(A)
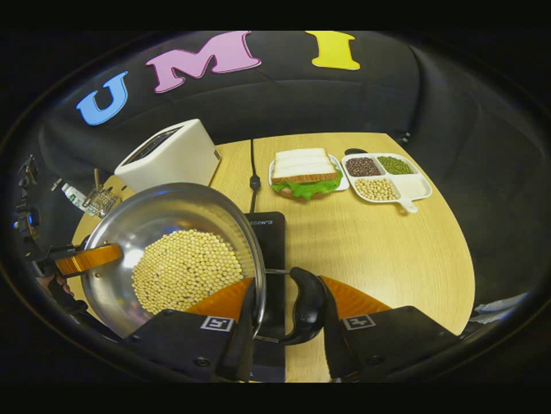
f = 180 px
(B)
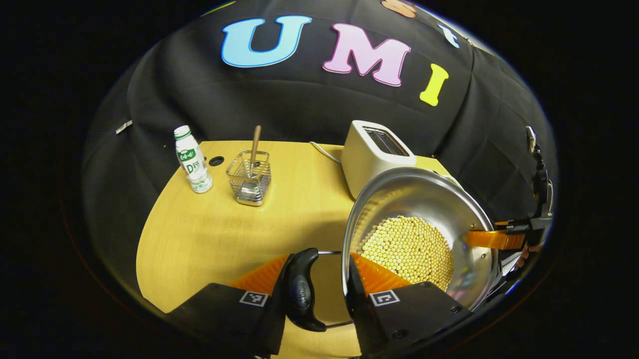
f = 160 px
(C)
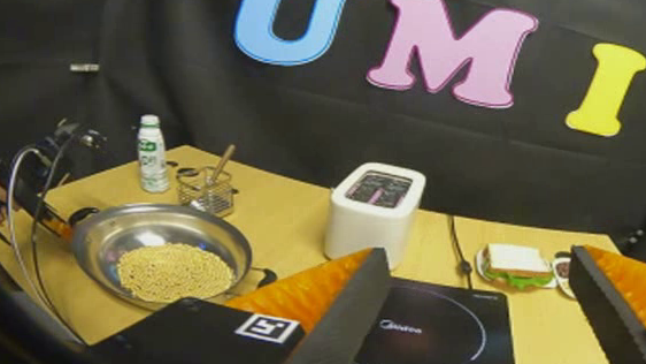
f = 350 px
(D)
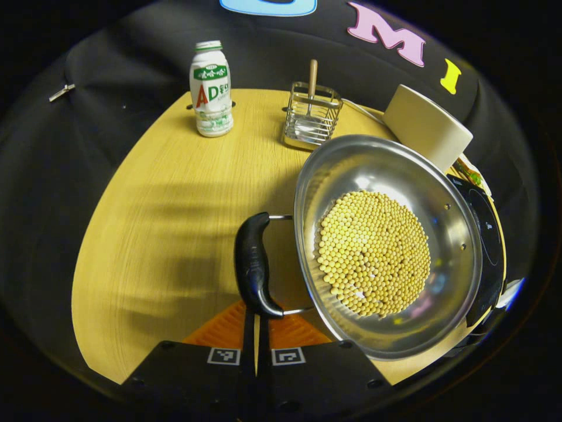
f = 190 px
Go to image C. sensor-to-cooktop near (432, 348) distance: 13.6 inches
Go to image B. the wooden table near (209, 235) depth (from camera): 10.2 inches
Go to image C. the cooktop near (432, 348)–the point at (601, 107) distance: 27.6 inches
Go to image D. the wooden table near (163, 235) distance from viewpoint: 6.7 inches
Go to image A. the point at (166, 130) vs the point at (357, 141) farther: the point at (357, 141)
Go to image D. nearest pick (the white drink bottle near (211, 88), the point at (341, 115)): the white drink bottle near (211, 88)
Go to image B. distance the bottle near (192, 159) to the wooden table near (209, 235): 7.5 inches
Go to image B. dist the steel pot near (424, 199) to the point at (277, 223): 11.6 inches
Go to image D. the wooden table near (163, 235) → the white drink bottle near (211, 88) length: 8.7 inches
